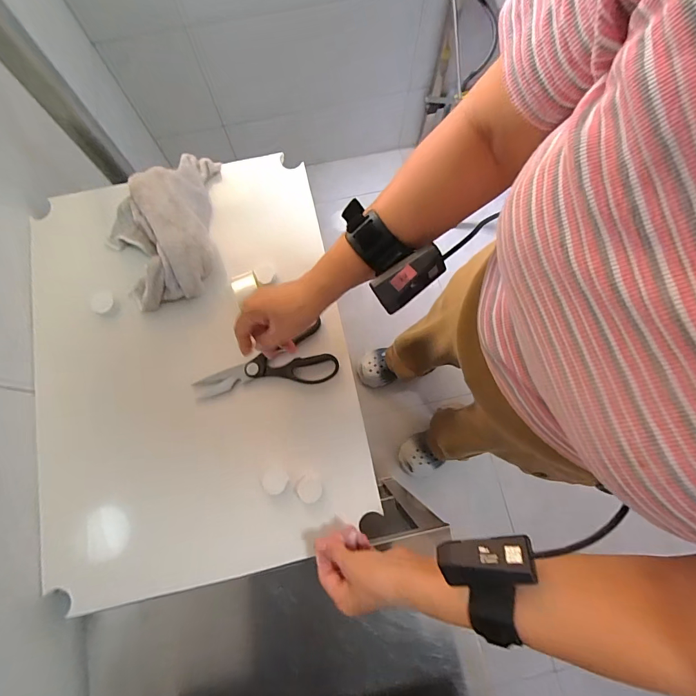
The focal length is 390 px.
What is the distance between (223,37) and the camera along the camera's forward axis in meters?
0.990

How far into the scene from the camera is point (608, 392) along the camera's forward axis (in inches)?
8.39

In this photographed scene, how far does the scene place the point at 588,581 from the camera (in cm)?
29.0

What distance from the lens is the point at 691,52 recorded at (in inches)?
5.86

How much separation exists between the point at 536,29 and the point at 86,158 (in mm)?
686

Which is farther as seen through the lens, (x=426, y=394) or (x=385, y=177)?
(x=385, y=177)

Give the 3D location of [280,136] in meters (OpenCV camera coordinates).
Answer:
(-0.229, -0.713, 1.314)

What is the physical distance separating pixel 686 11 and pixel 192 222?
519 mm

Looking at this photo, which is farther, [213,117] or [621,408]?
[213,117]

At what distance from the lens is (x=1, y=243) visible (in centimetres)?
55.8

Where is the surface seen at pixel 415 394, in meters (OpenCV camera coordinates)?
(0.219, 0.150, 1.269)

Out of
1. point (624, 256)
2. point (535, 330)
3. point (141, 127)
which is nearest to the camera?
point (624, 256)

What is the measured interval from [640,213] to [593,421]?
0.116 metres

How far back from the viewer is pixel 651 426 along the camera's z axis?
19.6 cm

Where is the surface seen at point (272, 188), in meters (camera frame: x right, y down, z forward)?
(-0.119, -0.251, 0.614)

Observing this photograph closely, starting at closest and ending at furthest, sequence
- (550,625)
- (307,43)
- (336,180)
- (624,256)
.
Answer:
(624,256) → (550,625) → (307,43) → (336,180)

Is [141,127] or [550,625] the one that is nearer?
[550,625]

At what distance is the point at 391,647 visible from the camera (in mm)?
512

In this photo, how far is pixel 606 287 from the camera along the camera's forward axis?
7.79 inches

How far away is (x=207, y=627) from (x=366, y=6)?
132.2 cm

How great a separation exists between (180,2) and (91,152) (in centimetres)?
57.7

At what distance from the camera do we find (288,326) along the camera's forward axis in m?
0.394

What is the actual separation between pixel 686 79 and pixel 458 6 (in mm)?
1172
